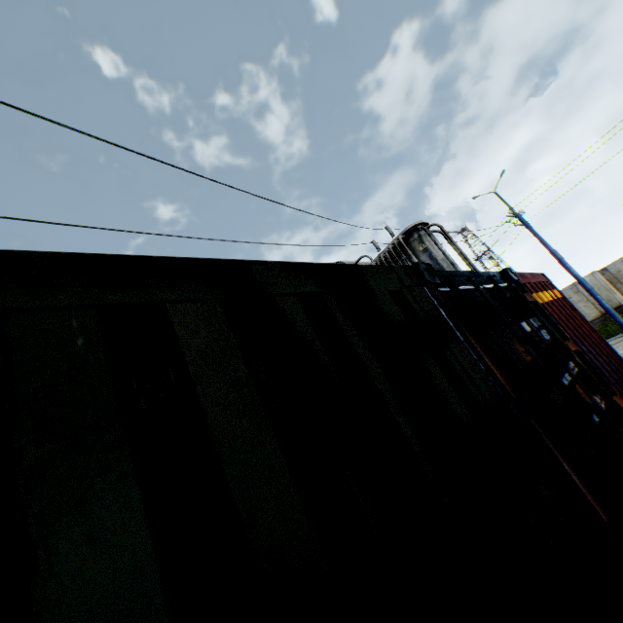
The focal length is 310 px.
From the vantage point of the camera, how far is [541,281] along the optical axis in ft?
17.5

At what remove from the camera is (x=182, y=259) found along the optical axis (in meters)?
1.11

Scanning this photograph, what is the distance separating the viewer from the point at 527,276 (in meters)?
4.82

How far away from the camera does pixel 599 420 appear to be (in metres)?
2.73

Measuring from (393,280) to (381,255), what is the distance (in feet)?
27.1

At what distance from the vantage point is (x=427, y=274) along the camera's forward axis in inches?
88.6

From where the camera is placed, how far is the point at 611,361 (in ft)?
15.4

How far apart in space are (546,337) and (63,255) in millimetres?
4101

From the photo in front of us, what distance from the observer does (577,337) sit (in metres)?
4.33

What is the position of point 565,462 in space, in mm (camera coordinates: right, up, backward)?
(1431, -854, -1758)

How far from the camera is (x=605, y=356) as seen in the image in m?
4.65

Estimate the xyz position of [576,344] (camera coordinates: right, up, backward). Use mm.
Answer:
(3443, -423, -4043)

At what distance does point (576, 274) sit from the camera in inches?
618

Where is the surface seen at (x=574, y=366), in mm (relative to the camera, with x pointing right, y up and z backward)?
(2802, -585, -3314)
